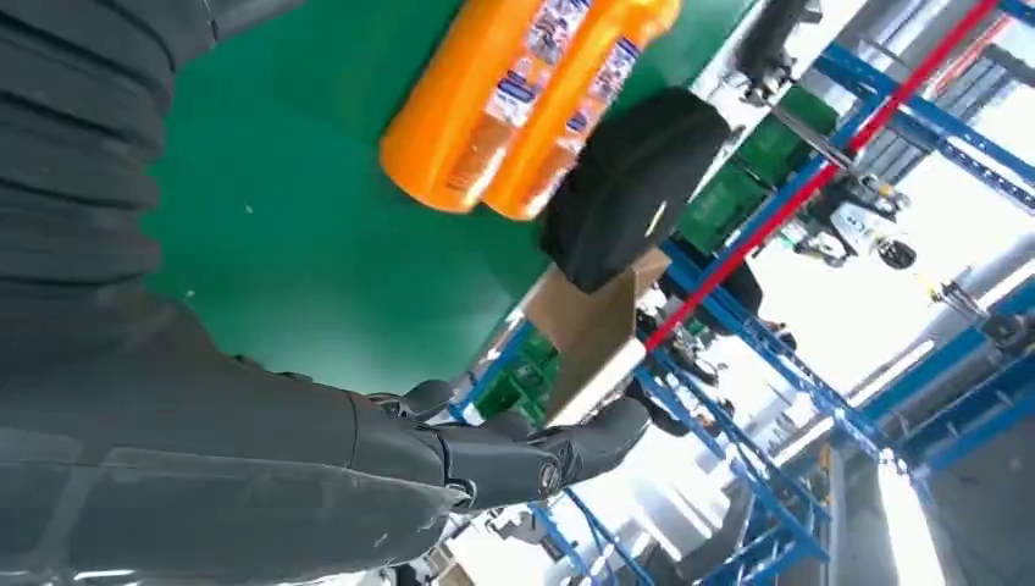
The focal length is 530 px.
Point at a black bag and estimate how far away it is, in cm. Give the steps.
Position in the image: (615, 206)
Edge pixels: (571, 280), (689, 92)
Span in pixels = √((689 − 571)² + (280 − 92)²) = 222 px
Physical span ≈ 29.5 cm
Distance from the camera = focal length × physical span ÷ span in pixels = 530 × 29.5 ÷ 222 = 70.4 cm
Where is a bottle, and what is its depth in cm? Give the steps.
Position in the image: (480, 90)
Edge pixels: (434, 57), (529, 116)
Span in pixels = √((529 − 434)² + (116 − 57)²) = 112 px
Physical span ≈ 7.8 cm
Distance from the camera = focal length × physical span ÷ span in pixels = 530 × 7.8 ÷ 112 = 36.9 cm
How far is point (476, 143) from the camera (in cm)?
37.8
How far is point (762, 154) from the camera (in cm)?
250.3
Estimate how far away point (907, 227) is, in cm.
402.2
